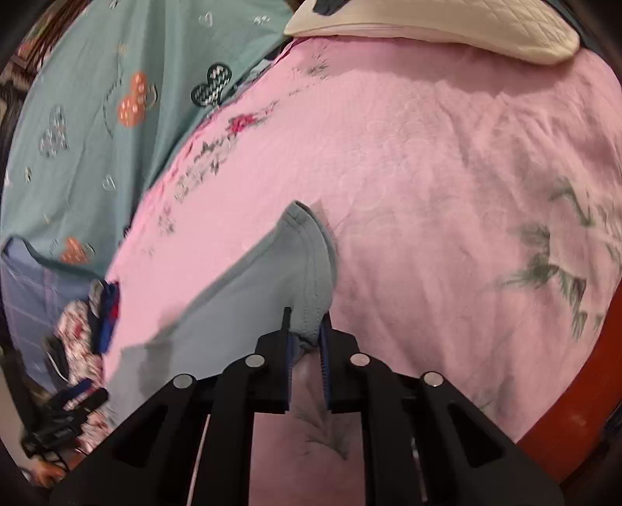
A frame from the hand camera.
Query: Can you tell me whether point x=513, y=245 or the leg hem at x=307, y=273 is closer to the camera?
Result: Point x=513, y=245, it seems.
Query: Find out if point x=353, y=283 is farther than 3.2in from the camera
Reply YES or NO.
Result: YES.
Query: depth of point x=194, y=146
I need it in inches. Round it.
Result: Somewhere near 21in.
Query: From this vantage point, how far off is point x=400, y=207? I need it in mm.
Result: 126mm, roughly.
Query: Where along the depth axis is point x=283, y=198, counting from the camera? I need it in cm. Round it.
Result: Maybe 21cm.
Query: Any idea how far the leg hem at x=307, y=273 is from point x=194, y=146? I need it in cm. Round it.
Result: roughly 57cm
